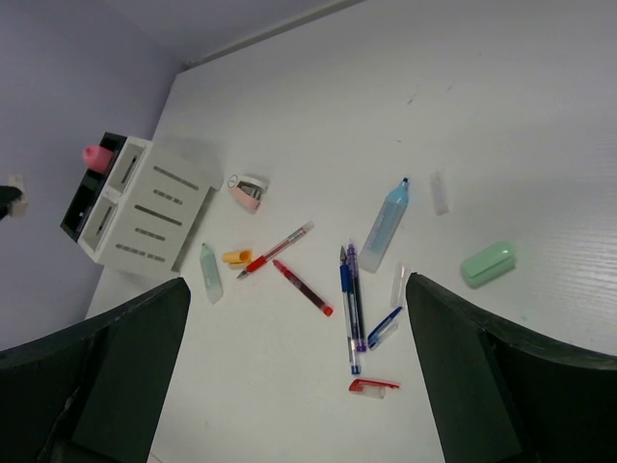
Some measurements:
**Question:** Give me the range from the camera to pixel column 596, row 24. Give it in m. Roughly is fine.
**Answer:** I'd say 0.34 m.

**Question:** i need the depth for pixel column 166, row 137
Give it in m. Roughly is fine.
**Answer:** 0.82 m from the camera.

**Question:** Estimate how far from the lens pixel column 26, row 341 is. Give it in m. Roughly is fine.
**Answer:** About 0.74 m.

